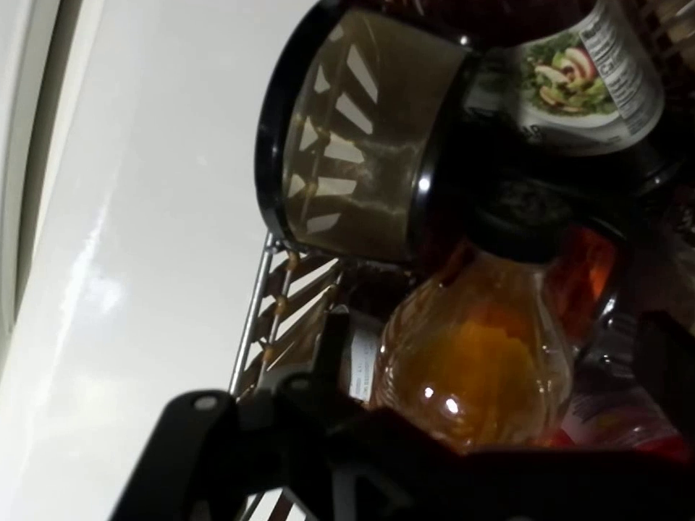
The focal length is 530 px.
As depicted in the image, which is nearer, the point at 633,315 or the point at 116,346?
the point at 633,315

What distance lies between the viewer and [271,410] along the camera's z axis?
4.48 inches

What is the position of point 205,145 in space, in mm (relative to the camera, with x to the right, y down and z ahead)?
(-69, -56, 267)

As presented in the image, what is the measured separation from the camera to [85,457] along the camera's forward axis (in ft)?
1.022

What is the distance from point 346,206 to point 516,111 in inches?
3.09

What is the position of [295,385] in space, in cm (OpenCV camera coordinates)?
(-1.1, 2.7, 11.4)

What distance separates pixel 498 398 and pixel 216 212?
0.580 ft

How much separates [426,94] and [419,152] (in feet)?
0.055

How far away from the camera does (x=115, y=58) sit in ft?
0.847

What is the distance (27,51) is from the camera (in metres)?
0.269

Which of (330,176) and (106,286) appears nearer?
(330,176)

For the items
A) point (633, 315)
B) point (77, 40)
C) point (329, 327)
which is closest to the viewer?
point (329, 327)

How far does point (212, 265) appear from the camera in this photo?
28.4 cm

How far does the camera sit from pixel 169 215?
0.907 feet

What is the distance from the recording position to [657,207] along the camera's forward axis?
21.8cm

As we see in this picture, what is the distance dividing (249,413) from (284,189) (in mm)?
65

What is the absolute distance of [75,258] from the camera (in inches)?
11.15
